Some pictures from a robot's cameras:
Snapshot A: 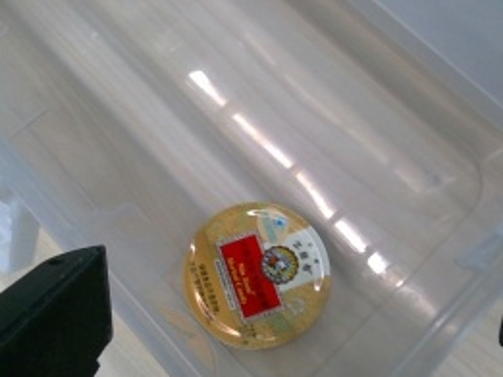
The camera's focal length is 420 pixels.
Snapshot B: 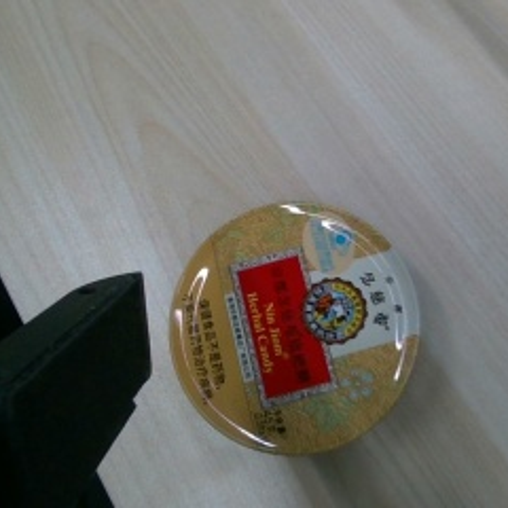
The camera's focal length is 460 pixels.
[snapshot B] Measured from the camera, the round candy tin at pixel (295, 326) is 4.9 inches away.
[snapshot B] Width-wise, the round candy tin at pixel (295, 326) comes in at 2.6 inches.
